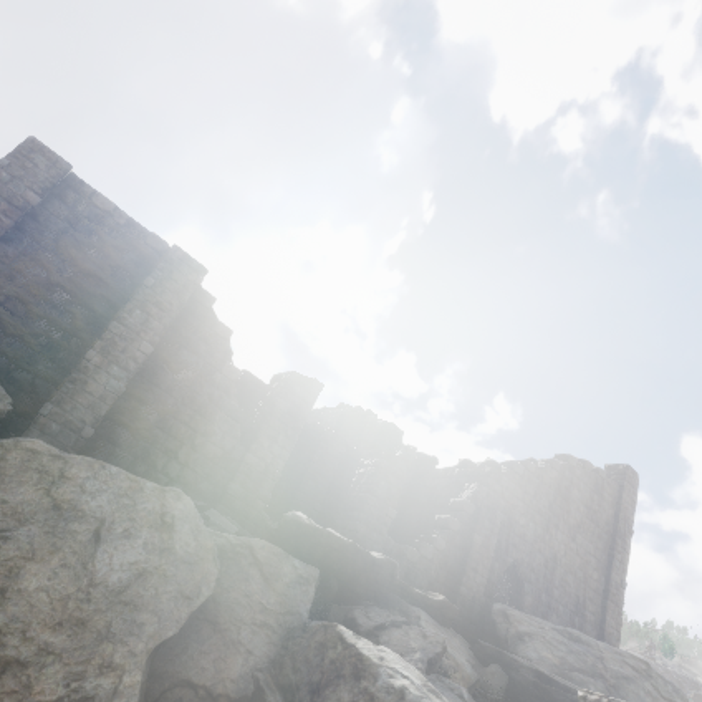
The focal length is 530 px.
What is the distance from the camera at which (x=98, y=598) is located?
29.3ft

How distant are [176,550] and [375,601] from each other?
7.26m

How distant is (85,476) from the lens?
1009cm

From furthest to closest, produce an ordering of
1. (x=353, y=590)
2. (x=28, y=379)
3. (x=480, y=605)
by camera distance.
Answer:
1. (x=480, y=605)
2. (x=353, y=590)
3. (x=28, y=379)

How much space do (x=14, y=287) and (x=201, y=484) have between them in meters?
7.30

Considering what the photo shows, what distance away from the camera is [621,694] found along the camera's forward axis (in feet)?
58.1

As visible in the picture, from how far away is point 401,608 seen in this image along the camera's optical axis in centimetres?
1541

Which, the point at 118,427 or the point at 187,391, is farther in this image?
the point at 187,391

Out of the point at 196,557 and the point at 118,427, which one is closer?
the point at 196,557

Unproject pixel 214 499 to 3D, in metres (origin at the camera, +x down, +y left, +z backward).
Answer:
(4.26, 3.96, -15.93)

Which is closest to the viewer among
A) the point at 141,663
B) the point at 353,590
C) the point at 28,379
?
the point at 141,663

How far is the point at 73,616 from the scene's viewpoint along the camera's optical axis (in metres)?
8.61

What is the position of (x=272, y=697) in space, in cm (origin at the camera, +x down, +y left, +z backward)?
(590, 133, -962)

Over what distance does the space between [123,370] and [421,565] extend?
12481 mm

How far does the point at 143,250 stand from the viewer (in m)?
15.8

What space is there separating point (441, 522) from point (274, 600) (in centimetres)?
1143

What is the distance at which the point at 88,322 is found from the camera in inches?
577

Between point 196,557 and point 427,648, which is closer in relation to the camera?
point 196,557

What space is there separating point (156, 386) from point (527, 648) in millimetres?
14527

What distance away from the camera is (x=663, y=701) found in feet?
59.3

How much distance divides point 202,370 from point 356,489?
7.12 meters

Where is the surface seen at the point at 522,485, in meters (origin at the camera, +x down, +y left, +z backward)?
(5.91, -7.64, -23.94)

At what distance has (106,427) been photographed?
1450 centimetres
